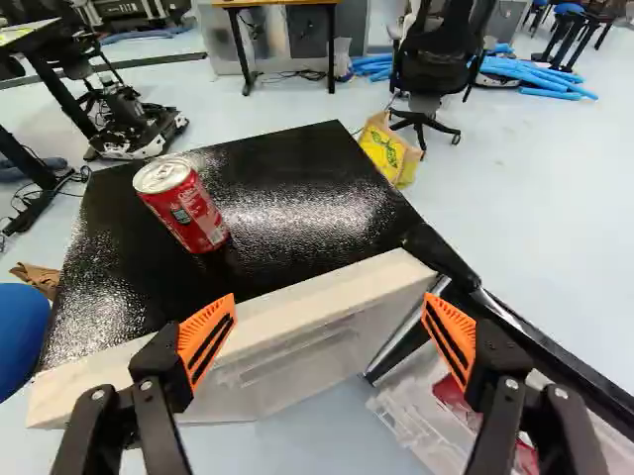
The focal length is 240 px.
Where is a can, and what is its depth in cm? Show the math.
Pixel: (185, 206)
Endpoints: (153, 162), (211, 250)
Span in pixels = √((211 - 153)² + (250 - 162)²) = 105 px
Physical span ≈ 11.2 cm
Distance = focal length · physical span / span in pixels = 240 · 11.2 / 105 = 25.6 cm
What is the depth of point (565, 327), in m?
1.033
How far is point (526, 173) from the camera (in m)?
1.643
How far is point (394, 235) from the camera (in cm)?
31.7
